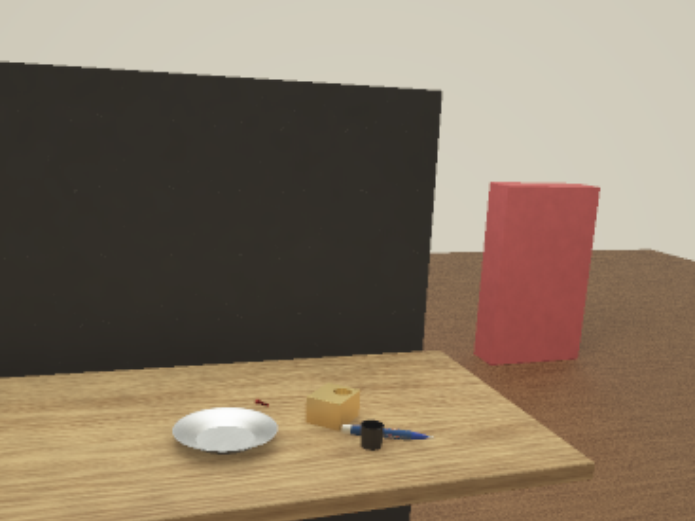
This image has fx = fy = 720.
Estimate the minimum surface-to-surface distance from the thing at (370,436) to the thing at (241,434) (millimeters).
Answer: 128
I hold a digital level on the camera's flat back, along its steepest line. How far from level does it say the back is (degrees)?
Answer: 79
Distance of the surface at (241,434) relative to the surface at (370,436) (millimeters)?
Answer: 203
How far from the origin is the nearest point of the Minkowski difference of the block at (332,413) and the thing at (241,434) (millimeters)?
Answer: 63
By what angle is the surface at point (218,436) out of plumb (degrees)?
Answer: 89
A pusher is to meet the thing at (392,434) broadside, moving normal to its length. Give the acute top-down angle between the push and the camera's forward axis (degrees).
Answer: 8
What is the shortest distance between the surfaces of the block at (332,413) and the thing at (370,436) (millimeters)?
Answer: 52
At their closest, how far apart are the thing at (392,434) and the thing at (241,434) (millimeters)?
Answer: 103
